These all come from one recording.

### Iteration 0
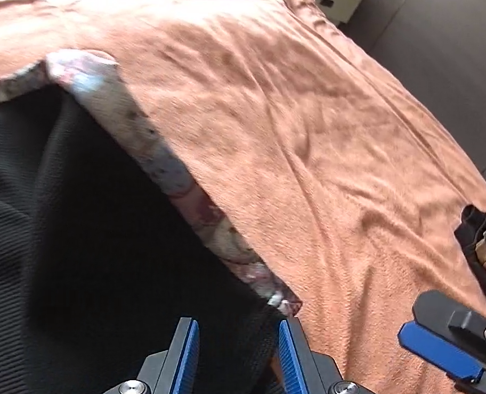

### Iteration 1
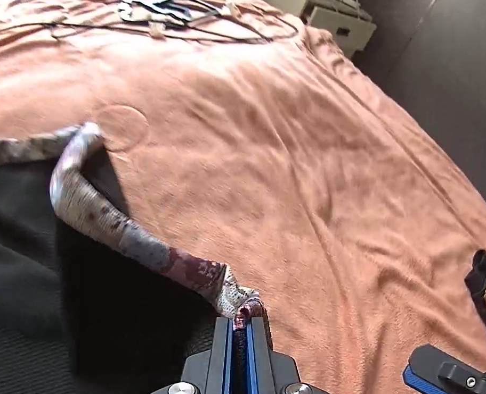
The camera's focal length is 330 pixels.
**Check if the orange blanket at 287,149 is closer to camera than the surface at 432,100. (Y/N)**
Y

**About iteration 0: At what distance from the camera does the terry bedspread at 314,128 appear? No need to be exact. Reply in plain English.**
It's 295 mm away.

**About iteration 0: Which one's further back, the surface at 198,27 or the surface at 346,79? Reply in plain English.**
My answer is the surface at 346,79.

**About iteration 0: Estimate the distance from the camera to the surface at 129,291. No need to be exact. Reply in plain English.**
I'd say 139 mm.

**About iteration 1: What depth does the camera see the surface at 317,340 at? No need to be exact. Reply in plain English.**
That's 203 mm.

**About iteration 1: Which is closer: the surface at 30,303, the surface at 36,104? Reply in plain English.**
The surface at 30,303 is the nearer one.

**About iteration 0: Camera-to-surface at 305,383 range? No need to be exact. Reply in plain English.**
Approximately 78 mm.

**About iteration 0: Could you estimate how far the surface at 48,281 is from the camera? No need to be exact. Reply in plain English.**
Maybe 123 mm.

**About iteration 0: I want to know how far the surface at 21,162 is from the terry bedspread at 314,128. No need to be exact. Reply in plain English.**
241 mm

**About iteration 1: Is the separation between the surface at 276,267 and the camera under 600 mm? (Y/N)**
Y

